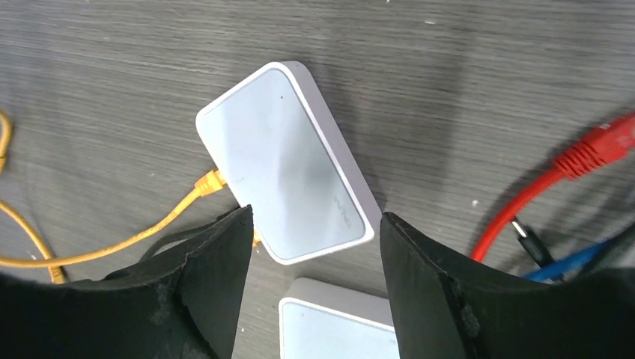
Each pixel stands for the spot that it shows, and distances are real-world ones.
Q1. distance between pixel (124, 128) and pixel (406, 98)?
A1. 20.1 centimetres.

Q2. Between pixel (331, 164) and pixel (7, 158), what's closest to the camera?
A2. Pixel (331, 164).

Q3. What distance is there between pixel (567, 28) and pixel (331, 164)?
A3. 11.3 centimetres.

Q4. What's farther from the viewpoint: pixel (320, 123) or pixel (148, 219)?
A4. Pixel (148, 219).

